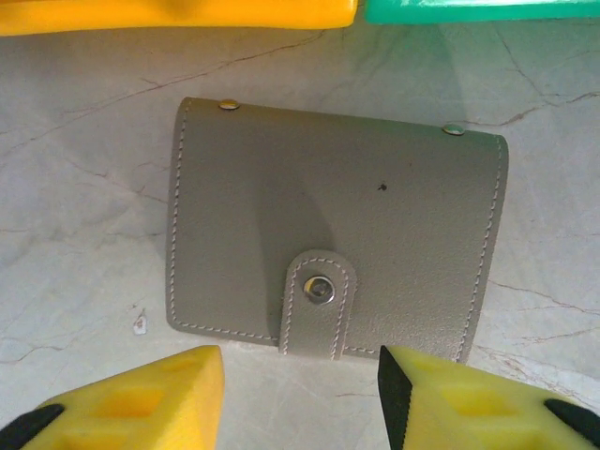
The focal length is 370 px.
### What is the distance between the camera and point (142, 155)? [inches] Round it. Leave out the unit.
5

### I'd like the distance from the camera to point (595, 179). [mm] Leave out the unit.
126

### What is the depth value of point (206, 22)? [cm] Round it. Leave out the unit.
10

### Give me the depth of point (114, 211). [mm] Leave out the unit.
140

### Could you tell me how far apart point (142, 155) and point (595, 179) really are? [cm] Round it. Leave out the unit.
16

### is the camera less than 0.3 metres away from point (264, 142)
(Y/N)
Y

